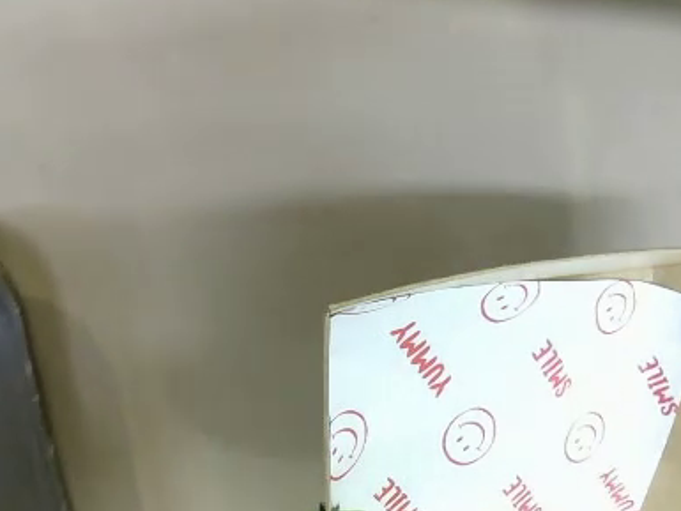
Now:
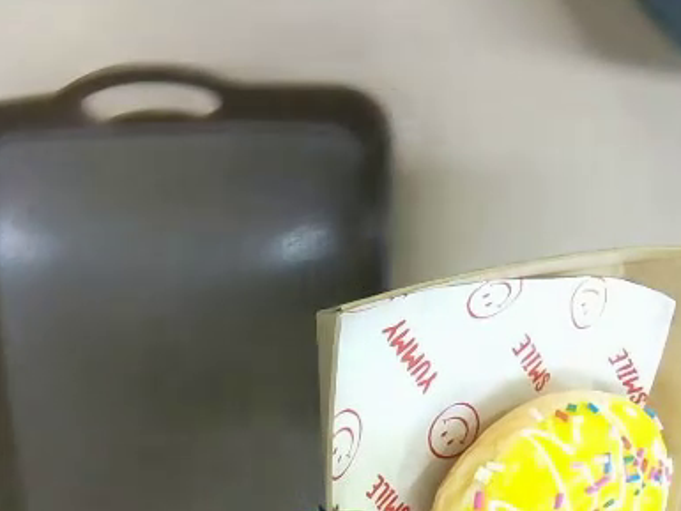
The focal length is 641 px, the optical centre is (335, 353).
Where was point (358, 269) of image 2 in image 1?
[46, 501]
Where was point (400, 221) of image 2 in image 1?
[90, 425]
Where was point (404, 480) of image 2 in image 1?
moved
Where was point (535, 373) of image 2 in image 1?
moved
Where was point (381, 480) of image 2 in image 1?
moved
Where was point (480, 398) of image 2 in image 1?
moved
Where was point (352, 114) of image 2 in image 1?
out of view
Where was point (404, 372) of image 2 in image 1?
moved
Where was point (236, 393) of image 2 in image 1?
out of view
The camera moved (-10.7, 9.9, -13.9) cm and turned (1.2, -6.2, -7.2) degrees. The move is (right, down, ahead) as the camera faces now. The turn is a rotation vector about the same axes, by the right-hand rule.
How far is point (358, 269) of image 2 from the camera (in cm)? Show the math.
Same point in image 1: (46, 501)
Lens distortion: too large to triangulate
Estimated depth ~ 37.6 cm
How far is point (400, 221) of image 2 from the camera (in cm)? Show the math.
Same point in image 1: (90, 425)
Lens distortion: too large to triangulate
Estimated depth ~ 37.1 cm
